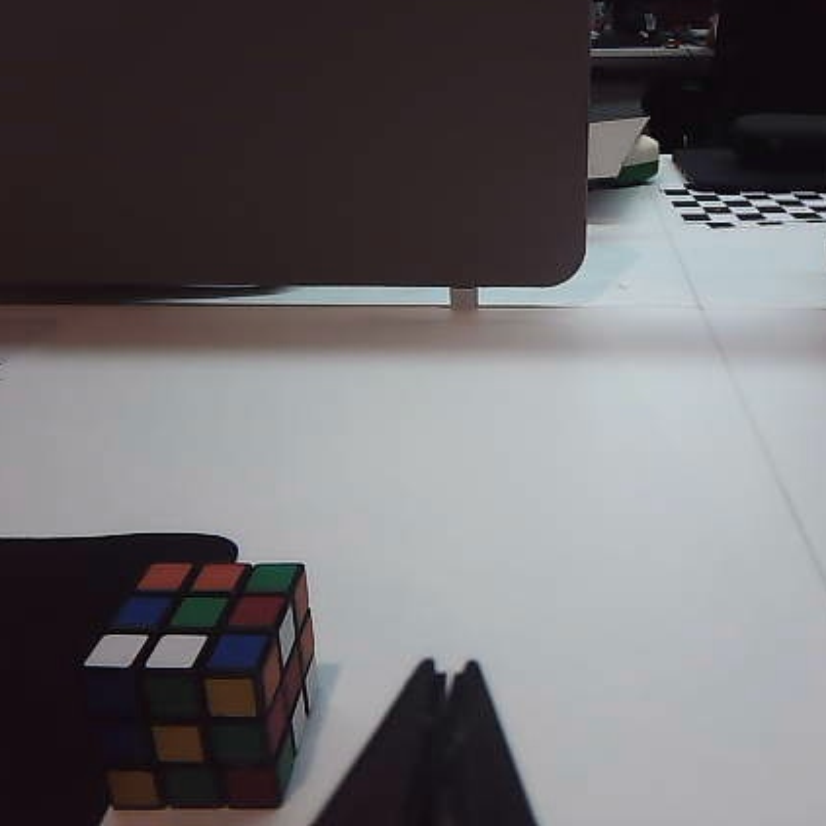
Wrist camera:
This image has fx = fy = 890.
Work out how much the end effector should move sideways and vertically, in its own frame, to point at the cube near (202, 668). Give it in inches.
To line the gripper up with the cube near (202, 668) in its own frame, it should move 3.8 inches left and 5.7 inches down.
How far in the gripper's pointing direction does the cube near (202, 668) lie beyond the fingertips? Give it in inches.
4.7 inches.
